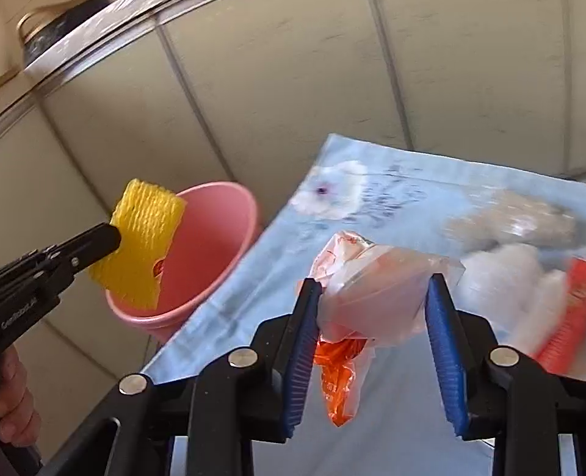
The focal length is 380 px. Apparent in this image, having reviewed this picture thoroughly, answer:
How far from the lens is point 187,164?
2.677 ft

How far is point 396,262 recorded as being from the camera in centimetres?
12.1

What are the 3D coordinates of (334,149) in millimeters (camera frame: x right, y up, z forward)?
(48, 104, 433)

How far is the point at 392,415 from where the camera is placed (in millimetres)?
223

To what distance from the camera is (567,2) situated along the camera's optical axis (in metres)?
0.481

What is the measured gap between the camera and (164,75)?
26.49 inches

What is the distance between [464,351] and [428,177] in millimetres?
295

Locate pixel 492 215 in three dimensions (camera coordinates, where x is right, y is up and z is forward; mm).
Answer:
(150, 15, 255)

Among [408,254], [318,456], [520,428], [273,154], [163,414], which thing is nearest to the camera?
[520,428]

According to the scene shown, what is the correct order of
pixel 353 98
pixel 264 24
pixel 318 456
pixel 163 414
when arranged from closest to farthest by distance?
pixel 163 414 → pixel 318 456 → pixel 264 24 → pixel 353 98

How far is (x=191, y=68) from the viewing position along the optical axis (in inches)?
26.04

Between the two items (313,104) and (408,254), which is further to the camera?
(313,104)

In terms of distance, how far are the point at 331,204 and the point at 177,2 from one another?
1.650ft

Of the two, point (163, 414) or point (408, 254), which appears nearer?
point (163, 414)

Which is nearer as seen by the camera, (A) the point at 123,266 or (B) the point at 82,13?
(A) the point at 123,266

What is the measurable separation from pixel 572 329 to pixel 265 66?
652mm

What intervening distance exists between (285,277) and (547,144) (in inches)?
29.61

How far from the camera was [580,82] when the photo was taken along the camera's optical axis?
1.960 feet

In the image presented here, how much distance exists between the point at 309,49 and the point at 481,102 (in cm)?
37.1

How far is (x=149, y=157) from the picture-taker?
2.648 ft

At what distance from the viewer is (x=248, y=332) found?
318 millimetres

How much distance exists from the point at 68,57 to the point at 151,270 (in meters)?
0.680

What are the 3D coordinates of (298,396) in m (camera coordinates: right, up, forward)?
(0.000, -0.039, 0.088)
